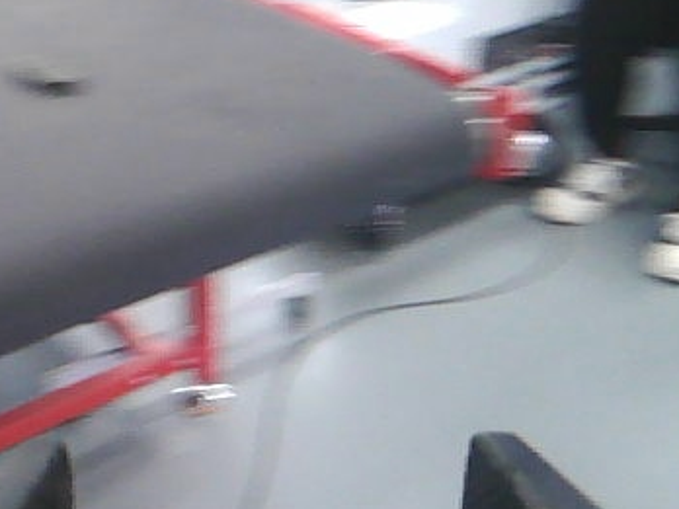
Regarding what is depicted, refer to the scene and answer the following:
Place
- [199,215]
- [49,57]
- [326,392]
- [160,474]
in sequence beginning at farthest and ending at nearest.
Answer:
1. [326,392]
2. [160,474]
3. [49,57]
4. [199,215]

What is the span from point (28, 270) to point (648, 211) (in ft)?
6.446

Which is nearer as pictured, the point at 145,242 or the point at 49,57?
the point at 145,242

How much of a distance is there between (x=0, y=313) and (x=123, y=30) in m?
0.515

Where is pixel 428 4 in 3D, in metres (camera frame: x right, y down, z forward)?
(0.186, -0.529, 2.061)

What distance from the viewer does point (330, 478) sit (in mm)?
1611

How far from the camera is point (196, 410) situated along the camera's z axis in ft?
5.740

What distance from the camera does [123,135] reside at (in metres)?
0.869

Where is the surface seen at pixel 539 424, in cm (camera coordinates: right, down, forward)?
(35.2, 30.1, 173.4)

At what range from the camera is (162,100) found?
93.6cm

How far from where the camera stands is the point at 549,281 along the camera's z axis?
2139mm

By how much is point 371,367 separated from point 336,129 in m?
1.034

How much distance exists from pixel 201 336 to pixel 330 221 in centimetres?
86.1

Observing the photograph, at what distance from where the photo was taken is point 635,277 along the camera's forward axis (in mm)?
2151

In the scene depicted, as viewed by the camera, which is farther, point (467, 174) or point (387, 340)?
point (387, 340)

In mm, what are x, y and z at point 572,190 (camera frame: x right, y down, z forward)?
(561, -156, 2378)

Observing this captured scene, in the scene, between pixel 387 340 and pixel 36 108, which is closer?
pixel 36 108

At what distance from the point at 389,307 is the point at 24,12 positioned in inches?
43.11

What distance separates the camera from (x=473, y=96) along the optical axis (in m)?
0.977

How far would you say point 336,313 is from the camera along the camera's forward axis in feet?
6.639

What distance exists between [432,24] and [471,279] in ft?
1.829

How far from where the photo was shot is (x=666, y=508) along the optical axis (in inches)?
61.83

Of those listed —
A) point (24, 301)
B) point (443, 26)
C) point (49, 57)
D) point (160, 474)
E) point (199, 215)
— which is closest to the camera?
point (24, 301)
